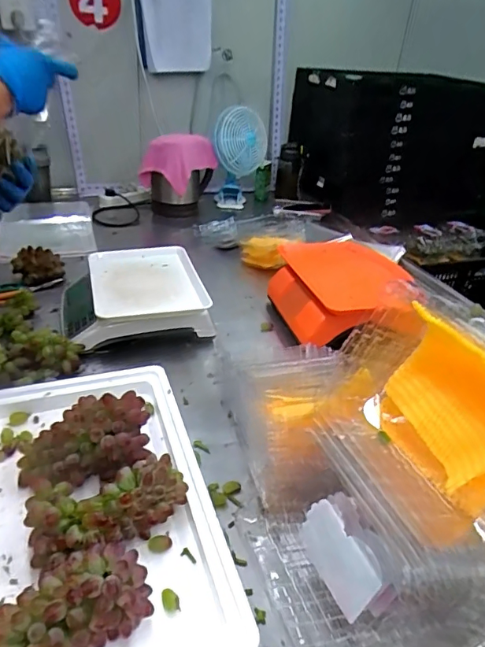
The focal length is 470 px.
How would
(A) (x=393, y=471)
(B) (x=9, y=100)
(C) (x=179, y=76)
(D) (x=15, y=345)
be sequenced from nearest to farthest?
1. (A) (x=393, y=471)
2. (B) (x=9, y=100)
3. (D) (x=15, y=345)
4. (C) (x=179, y=76)

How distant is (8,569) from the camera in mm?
517

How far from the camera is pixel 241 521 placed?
597 mm

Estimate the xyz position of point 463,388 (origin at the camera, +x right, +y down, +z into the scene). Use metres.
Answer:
(0.176, 0.052, 0.376)

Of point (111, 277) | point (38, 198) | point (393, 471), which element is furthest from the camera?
point (38, 198)

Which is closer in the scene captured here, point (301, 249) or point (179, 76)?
point (301, 249)

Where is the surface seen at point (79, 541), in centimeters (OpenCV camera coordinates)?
(-16.8, 22.6, 48.9)

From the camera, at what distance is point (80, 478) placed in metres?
0.582

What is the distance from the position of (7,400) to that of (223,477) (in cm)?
33.9

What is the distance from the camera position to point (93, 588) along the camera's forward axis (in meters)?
0.422

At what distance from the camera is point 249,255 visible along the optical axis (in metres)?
1.184

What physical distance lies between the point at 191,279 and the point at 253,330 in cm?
16.5

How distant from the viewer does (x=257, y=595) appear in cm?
52.5

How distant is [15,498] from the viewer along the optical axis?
592 millimetres

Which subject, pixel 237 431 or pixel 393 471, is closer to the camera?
pixel 393 471

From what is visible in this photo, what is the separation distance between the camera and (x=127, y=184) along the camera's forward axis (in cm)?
154.5

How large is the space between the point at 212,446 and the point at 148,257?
1.576ft

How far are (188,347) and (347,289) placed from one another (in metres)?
0.422

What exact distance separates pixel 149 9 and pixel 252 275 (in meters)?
0.611

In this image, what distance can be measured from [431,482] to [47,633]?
13.91 inches

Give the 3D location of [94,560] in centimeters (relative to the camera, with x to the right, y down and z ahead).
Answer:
(-14.1, 22.6, 45.0)

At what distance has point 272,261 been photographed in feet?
3.719

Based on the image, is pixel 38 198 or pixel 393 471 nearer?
pixel 393 471
